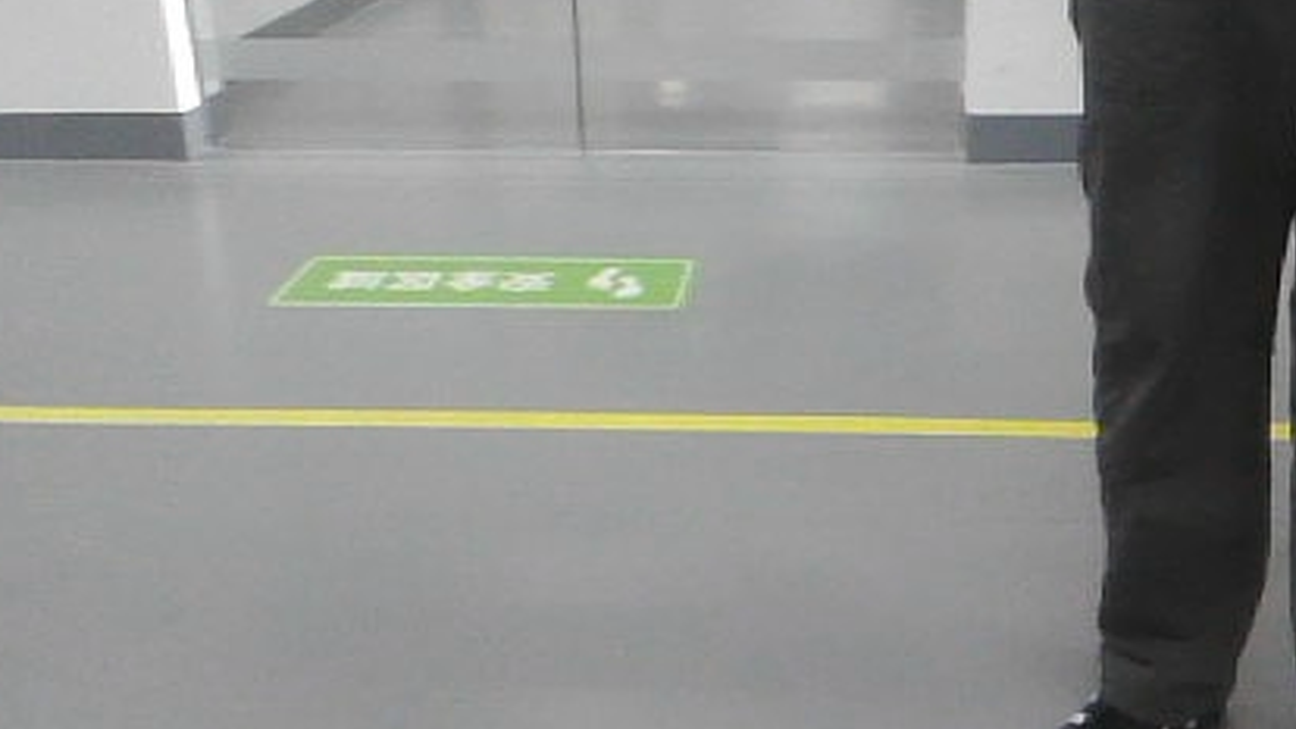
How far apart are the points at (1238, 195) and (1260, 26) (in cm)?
15.2
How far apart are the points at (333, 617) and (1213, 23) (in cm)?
118.8
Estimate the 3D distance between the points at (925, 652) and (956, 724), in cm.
14.7
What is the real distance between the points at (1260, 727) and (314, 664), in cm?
101.6
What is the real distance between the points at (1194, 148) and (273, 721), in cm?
108.9
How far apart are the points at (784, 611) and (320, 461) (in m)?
0.83
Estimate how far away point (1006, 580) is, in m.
1.86
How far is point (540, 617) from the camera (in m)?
1.84
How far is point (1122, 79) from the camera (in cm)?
123.4
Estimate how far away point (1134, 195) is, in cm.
127.3
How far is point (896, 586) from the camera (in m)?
1.88
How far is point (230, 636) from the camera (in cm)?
181.9
